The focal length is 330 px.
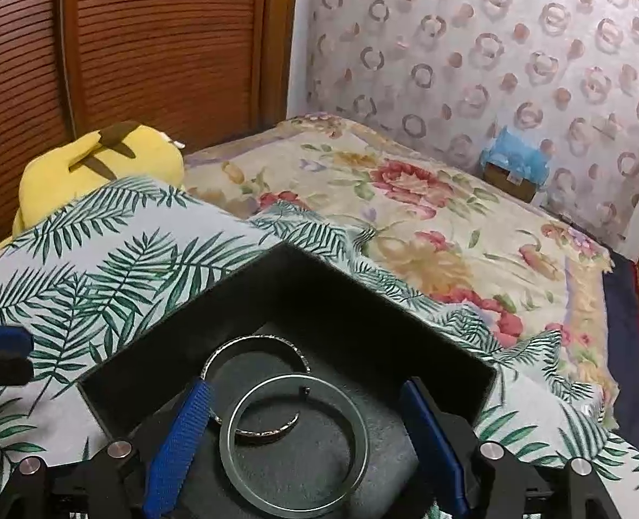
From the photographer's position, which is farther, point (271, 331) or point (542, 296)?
point (542, 296)

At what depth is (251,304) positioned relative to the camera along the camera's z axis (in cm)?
17.2

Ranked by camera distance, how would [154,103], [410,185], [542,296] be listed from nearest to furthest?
[542,296] < [154,103] < [410,185]

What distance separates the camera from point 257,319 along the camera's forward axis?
182 mm

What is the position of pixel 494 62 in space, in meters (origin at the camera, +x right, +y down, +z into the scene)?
(0.933, -1.089, 1.385)

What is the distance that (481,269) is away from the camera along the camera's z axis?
0.73 meters

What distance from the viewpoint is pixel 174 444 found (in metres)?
0.07

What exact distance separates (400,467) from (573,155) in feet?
6.41

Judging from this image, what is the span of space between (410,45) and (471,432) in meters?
2.02

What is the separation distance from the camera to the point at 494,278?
712mm

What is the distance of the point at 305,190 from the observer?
0.90m

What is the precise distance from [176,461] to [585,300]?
1007 mm

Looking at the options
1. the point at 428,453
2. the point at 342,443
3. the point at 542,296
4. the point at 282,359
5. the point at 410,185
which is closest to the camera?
the point at 428,453

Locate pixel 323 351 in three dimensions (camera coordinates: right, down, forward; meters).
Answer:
(0.002, 0.051, 0.180)

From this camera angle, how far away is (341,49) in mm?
1780

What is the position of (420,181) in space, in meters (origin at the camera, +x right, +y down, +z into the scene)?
(0.333, -0.264, 1.051)

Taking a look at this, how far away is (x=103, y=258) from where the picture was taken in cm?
23.7

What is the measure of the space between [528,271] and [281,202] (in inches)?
26.28

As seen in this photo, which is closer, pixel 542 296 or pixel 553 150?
pixel 542 296

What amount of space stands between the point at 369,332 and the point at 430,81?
1918 millimetres

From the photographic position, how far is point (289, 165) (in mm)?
976

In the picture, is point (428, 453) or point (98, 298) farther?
point (98, 298)

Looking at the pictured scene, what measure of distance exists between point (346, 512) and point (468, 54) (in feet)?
6.50
